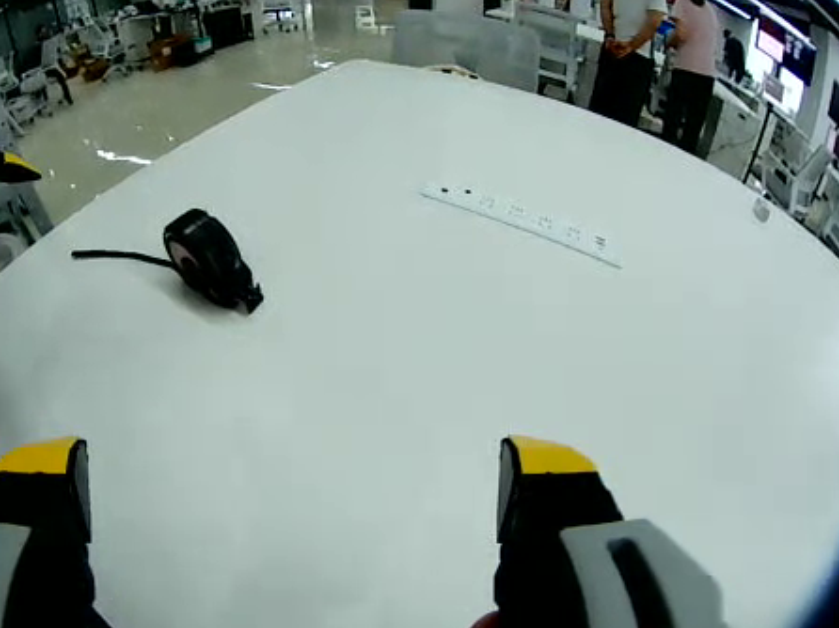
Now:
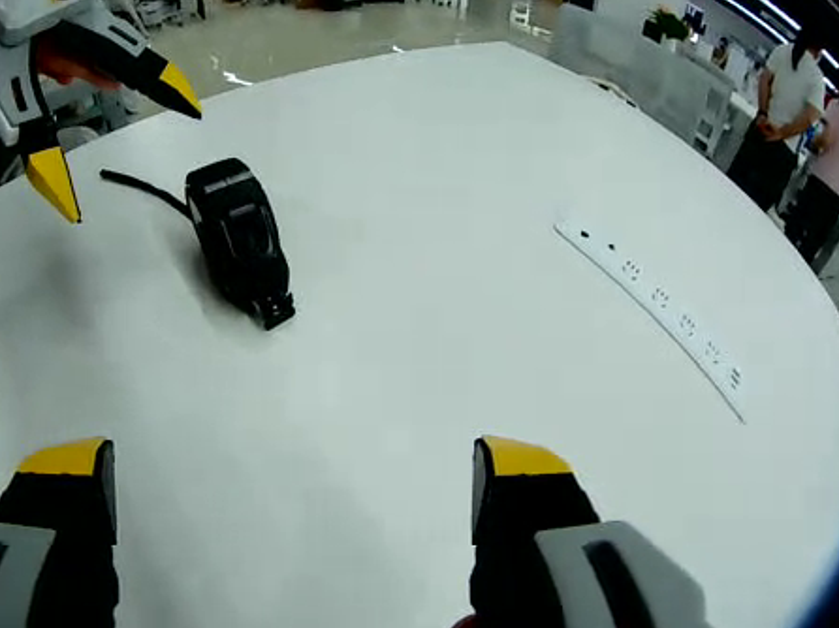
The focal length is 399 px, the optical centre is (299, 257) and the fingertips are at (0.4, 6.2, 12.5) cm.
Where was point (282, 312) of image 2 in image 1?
[255, 299]
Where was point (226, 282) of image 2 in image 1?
[214, 292]
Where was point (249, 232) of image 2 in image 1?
[225, 253]
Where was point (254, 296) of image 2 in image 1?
[235, 295]
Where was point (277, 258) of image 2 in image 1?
[242, 267]
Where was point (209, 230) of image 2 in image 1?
[199, 259]
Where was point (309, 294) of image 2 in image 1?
[272, 285]
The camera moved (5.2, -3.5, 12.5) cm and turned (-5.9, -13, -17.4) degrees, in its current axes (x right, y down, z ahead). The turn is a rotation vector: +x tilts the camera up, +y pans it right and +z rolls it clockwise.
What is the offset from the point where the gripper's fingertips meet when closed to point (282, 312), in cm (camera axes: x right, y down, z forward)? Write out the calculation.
In image 1: (255, 299)
Lens distortion: small
Without the rotation = (255, 299) rotated by (5.9, 13, 17.4) degrees = (340, 257)
Disparity in x = 340 − 282 = 58 px
Pixels from centre = 340 − 299 = 41 px
Depth = (focal length × move right − pixels from centre × move ahead) ÷ disparity = (399 × 5.2 − 41 × 12.5) ÷ 58 = (2074.8 − 512.5) ÷ 58 = 1562.3 ÷ 58 = 26.9 cm
Right of the camera = (x − centre x) × depth ÷ focal length = (282 − 299) × 26.9 ÷ 399 = -1.1 cm
Down from the camera = (y − centre y) × depth ÷ focal length = (312 − 257) × 26.9 ÷ 399 = 3.7 cm
From the fingertips = (right, down, depth) − fingertips = (-1.1, 3.7, 26.9) − (0.4, 6.2, 12.5) = (-1.5, -2.5, 14.4) cm
Between the fingers? no
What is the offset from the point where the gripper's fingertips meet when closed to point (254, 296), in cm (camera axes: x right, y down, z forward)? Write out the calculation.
In image 1: (235, 295)
Lens distortion: small
Without the rotation = (235, 295) rotated by (5.9, 13, 17.4) degrees = (323, 247)
Disparity in x = 323 − 254 = 69 px
Pixels from centre = 323 − 299 = 24 px
Depth = (focal length × move right − pixels from centre × move ahead) ÷ disparity = (399 × 5.2 − 24 × 12.5) ÷ 69 = (2074.8 − 300) ÷ 69 = 1774.8 ÷ 69 = 25.7 cm
Right of the camera = (x − centre x) × depth ÷ focal length = (254 − 299) × 25.7 ÷ 399 = -2.9 cm
Down from the camera = (y − centre y) × depth ÷ focal length = (296 − 257) × 25.7 ÷ 399 = 2.5 cm
From the fingertips = (right, down, depth) − fingertips = (-2.9, 2.5, 25.7) − (0.4, 6.2, 12.5) = (-3.3, -3.7, 13.2) cm
Between the fingers? no
